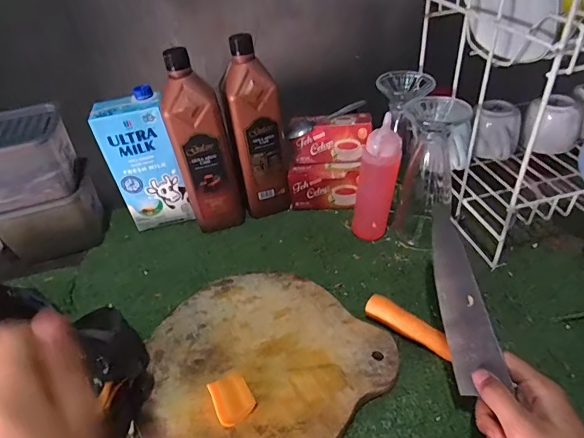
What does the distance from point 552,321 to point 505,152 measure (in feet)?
0.842

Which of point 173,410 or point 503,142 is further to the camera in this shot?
point 503,142

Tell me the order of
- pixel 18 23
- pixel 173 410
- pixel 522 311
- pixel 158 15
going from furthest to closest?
pixel 158 15 > pixel 18 23 > pixel 522 311 > pixel 173 410

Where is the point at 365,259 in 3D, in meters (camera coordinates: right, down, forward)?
(0.099, 0.055, 0.554)

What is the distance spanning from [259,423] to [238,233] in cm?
30.2

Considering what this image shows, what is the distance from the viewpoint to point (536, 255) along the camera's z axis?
1.767ft

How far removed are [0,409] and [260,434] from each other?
22.7cm

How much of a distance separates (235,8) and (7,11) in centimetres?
68.6

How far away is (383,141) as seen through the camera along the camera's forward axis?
0.494 metres

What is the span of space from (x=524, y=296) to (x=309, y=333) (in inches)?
10.45

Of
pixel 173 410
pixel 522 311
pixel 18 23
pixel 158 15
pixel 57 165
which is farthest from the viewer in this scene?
pixel 158 15

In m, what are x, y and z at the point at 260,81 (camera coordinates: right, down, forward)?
(-0.040, -0.179, 0.532)

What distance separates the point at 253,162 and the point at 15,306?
34.0cm

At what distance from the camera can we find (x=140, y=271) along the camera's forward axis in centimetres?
58.5

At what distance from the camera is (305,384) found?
0.405 metres

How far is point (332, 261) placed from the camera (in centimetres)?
55.5

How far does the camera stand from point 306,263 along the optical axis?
0.559m

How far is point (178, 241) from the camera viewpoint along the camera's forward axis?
0.624 meters

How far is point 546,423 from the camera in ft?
0.985

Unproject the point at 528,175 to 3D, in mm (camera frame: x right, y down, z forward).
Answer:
(333, -61, 575)

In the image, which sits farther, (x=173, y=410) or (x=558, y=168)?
(x=558, y=168)

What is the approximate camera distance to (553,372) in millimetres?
419

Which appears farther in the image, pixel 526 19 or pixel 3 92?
pixel 3 92
